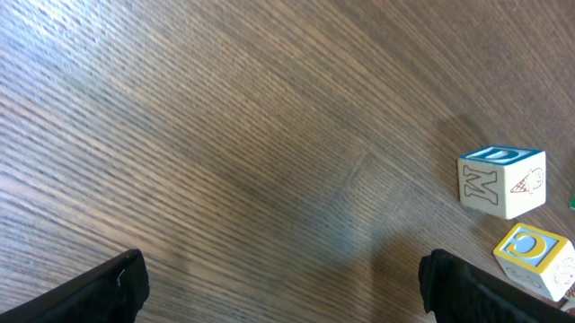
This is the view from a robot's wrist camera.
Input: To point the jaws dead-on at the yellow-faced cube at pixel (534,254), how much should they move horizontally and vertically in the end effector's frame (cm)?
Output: Move the gripper 15.3 cm to the right and 5.8 cm down.
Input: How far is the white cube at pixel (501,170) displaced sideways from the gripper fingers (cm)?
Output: My estimate is 10.9 cm to the right.
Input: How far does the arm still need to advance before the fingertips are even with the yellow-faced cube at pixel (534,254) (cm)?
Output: I'd say 6.5 cm.
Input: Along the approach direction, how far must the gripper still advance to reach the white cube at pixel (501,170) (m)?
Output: Around 0.060 m forward.
